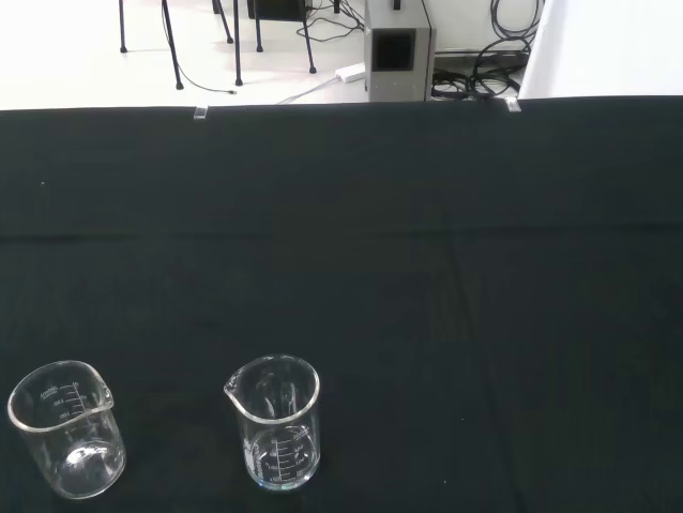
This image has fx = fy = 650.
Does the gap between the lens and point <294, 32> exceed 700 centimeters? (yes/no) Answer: No.
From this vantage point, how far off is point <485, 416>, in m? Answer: About 0.60 meters.
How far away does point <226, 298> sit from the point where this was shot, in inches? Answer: About 28 inches.
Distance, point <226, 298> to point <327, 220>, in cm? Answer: About 18 centimeters.
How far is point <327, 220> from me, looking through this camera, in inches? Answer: About 32 inches.
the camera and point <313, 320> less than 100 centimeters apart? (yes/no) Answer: Yes.
